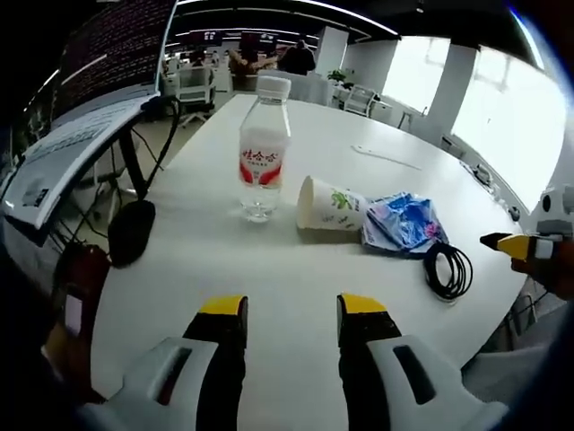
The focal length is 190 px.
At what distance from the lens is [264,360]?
0.435 feet

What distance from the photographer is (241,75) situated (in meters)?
1.770

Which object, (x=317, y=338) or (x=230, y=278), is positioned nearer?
(x=317, y=338)

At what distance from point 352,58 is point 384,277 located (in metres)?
6.015

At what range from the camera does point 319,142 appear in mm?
492

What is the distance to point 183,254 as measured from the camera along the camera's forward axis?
0.192 m

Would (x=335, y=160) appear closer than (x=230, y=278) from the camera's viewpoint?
No

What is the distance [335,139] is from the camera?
0.536m

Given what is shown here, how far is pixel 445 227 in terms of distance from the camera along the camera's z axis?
339mm

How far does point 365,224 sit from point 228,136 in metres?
0.375

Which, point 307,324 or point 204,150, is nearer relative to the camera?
point 307,324

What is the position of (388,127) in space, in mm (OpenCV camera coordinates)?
(583, -527, 958)

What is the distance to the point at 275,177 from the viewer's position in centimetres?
20.0

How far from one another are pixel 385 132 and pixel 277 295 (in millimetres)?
919

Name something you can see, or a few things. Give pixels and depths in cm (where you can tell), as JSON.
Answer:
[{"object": "clear water bottle", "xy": [263, 153]}, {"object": "paper cup", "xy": [330, 206], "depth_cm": 21.9}, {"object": "white table", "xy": [270, 269], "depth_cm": 20.5}, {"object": "thin white strip", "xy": [386, 157], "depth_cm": 53.1}, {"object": "coiled black cable", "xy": [449, 269]}, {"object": "blue plastic packet", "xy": [404, 222]}]

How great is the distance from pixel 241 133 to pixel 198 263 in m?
0.147

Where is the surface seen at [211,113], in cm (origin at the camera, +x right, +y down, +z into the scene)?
(-120.9, -148.5, 234.0)

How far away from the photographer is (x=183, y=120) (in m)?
2.203
